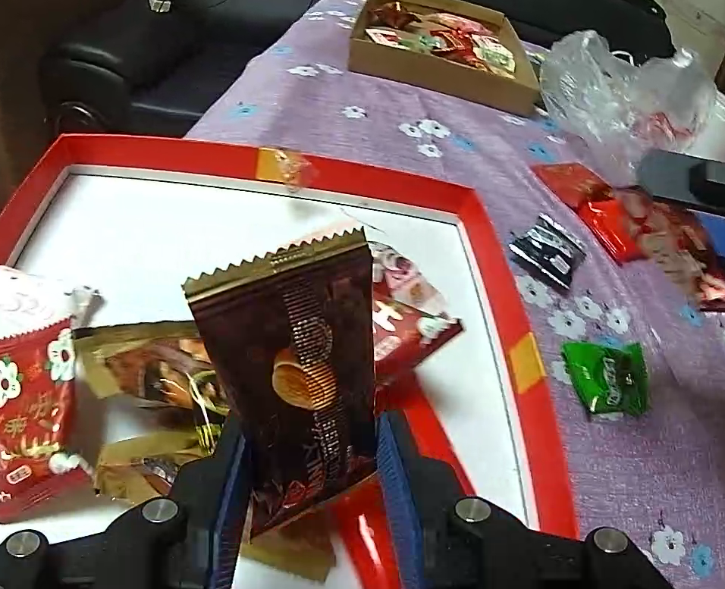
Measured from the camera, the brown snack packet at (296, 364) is 3.8 inches away.
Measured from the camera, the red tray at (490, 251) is 10.0 inches away.
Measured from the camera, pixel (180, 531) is 2.7 inches away.
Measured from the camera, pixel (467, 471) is 7.3 inches away.
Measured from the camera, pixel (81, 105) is 40.1 inches away.
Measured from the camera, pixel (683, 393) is 9.6 inches away.
